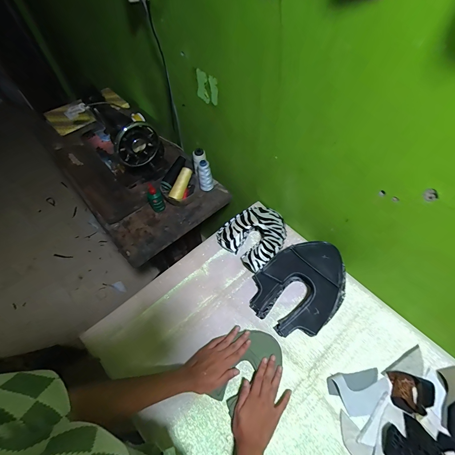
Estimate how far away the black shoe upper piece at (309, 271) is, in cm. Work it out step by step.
Endpoints: (252, 279), (345, 279)
Actual size ≈ 22.7 cm
Size in pixels = 345 - 252 = 93 px
Focal length ≈ 260 px
Depth = focal length * actual size / size in pixels = 260 * 22.7 / 93 = 63.5 cm
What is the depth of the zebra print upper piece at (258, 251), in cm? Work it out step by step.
Endpoints: (232, 253), (275, 210)
Actual size ≈ 17.1 cm
Size in pixels = sqrt((275 - 232)^2 + (253 - 210)^2) = 61 px
Depth = focal length * actual size / size in pixels = 260 * 17.1 / 61 = 72.9 cm
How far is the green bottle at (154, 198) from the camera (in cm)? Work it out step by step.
Endpoints: (148, 184), (162, 211)
Actual size ≈ 9.5 cm
Size in pixels = sqrt((162 - 148)^2 + (211 - 184)^2) = 30 px
Depth = focal length * actual size / size in pixels = 260 * 9.5 / 30 = 82.3 cm
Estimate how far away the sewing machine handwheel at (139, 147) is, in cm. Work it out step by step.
Endpoints: (113, 143), (160, 143)
Actual size ≈ 13.8 cm
Size in pixels = 160 - 113 = 47 px
Depth = focal length * actual size / size in pixels = 260 * 13.8 / 47 = 76.3 cm
